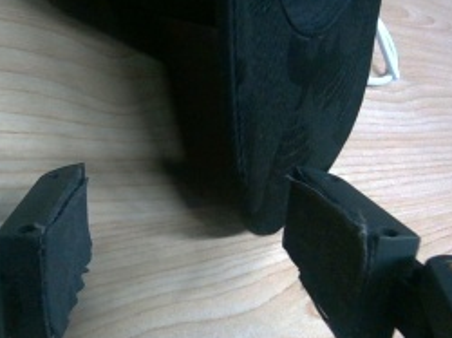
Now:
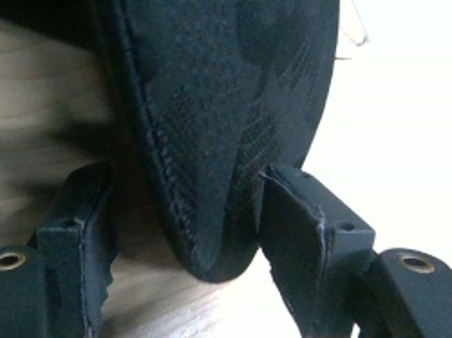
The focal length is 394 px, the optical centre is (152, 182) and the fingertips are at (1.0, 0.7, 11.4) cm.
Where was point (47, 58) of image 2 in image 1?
[142, 66]
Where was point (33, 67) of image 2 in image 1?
[132, 71]
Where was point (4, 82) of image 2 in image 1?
[114, 78]
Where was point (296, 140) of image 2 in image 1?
[324, 150]
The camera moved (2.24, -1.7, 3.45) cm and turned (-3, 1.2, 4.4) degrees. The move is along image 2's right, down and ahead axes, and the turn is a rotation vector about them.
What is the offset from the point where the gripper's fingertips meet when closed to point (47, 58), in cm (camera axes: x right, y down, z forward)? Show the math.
Match in image 1: (142, 66)
Lens distortion: small
Without the rotation = (142, 66) rotated by (3, -1.2, -4.4) degrees = (124, 45)
Parallax in x = 124 - 47 = 77 px
Pixels from centre = 124 - 152 = -28 px
Depth = (focal length * move right - pixels from centre * move ahead) / parallax = (394 * 2.24 - (-28) * 3.45) / 77 = (882.56 - (-96.6)) / 77 = 979.16 / 77 = 12.7 cm
Right of the camera = (x - centre x) * depth / focal length = (47 - 152) * 12.7 / 394 = -3.4 cm
Down from the camera = (y - centre y) * depth / focal length = (58 - 182) * 12.7 / 394 = -4.0 cm
Offset = (right, down, depth) - fingertips = (-3.4, -4.0, 12.7) - (1.0, 0.7, 11.4) = (-4.4, -4.7, 1.3) cm
If I closed now, would that point be between the fingertips? no
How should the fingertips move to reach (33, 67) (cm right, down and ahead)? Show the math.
Match in image 1: (132, 71)
Lens distortion: small
Without the rotation = (132, 71) rotated by (3, -1.2, -4.4) degrees = (114, 50)
Parallax in x = 114 - 33 = 81 px
Pixels from centre = 114 - 152 = -38 px
Depth = (focal length * move right - pixels from centre * move ahead) / parallax = (394 * 2.24 - (-38) * 3.45) / 81 = (882.56 - (-131.1)) / 81 = 1013.66 / 81 = 12.5 cm
Right of the camera = (x - centre x) * depth / focal length = (33 - 152) * 12.5 / 394 = -3.8 cm
Down from the camera = (y - centre y) * depth / focal length = (67 - 182) * 12.5 / 394 = -3.6 cm
Offset = (right, down, depth) - fingertips = (-3.8, -3.6, 12.5) - (1.0, 0.7, 11.4) = (-4.8, -4.3, 1.1) cm
If I closed now, would that point be between the fingertips? no
